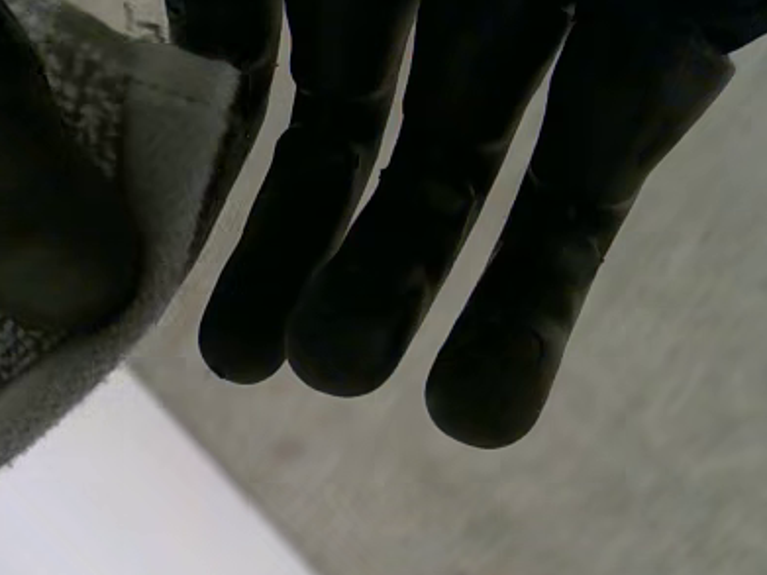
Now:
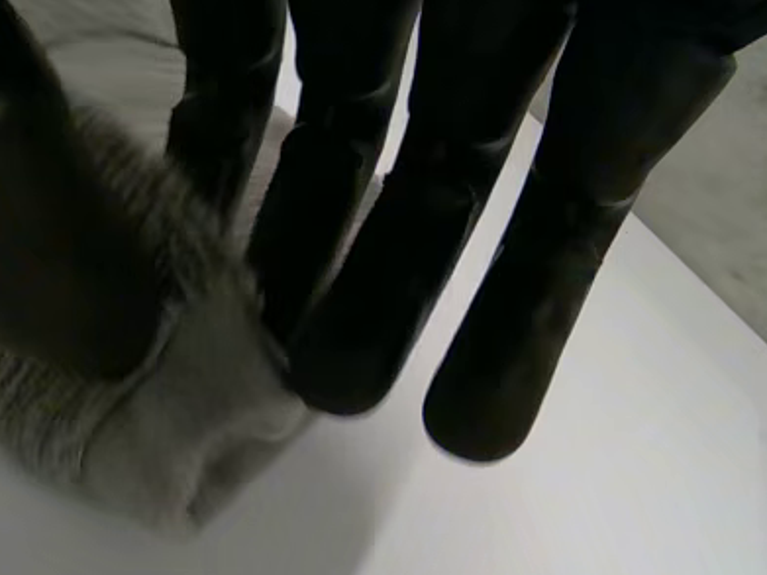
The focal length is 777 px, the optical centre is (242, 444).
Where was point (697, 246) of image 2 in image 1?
out of view
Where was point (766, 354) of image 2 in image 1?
out of view
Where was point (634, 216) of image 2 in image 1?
out of view
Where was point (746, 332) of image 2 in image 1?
out of view
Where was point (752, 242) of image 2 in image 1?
out of view
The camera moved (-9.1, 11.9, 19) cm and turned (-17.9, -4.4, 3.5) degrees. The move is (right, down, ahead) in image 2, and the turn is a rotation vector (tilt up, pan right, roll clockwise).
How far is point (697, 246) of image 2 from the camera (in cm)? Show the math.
In image 1: out of view, so can't triangulate
Depth by eye ≈ 55.6 cm
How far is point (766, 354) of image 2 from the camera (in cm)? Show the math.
In image 1: out of view, so can't triangulate
Depth by eye ≈ 52.0 cm
